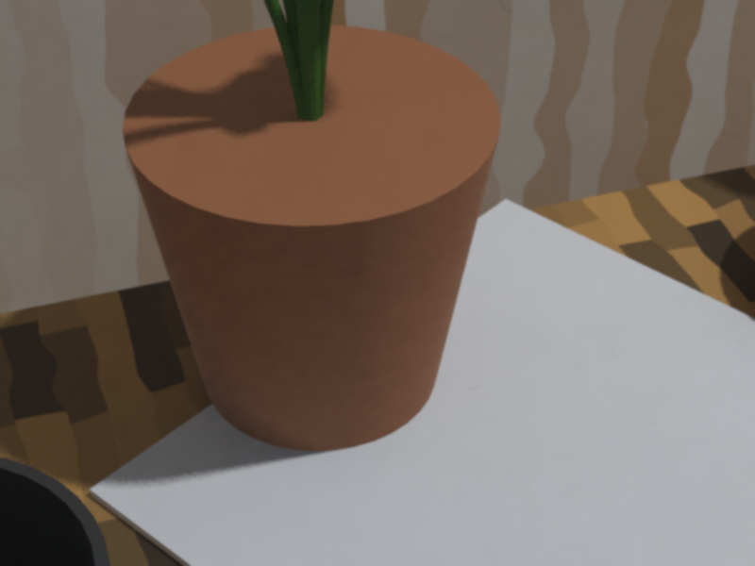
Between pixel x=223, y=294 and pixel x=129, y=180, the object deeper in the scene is pixel x=129, y=180.
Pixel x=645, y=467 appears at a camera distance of 0.471 m.
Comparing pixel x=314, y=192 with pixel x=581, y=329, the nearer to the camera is pixel x=314, y=192.
